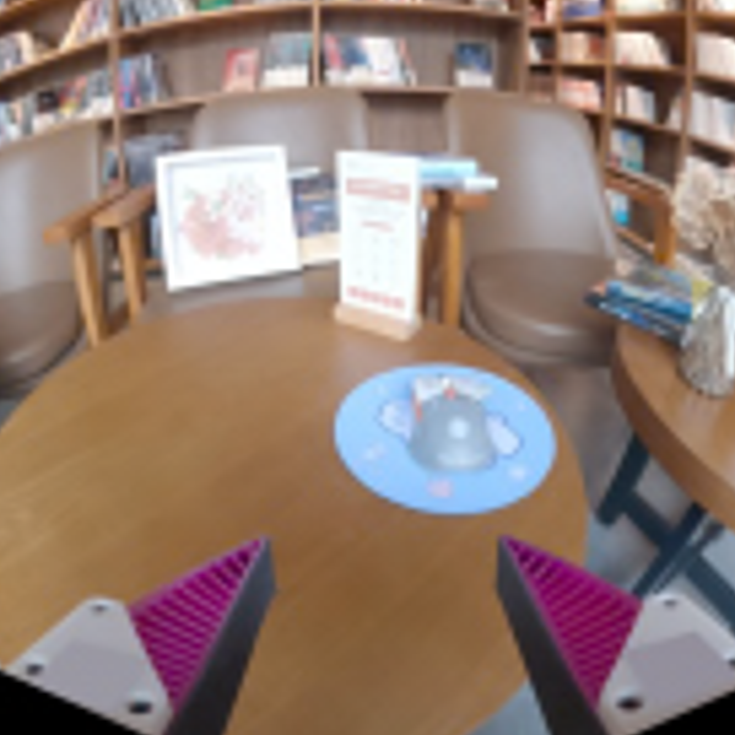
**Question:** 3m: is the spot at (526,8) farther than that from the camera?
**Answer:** No.

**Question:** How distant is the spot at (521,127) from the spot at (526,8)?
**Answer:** 1.001m.

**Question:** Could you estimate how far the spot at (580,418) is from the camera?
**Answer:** 1.299m.

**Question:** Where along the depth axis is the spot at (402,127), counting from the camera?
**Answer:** 1.993m.

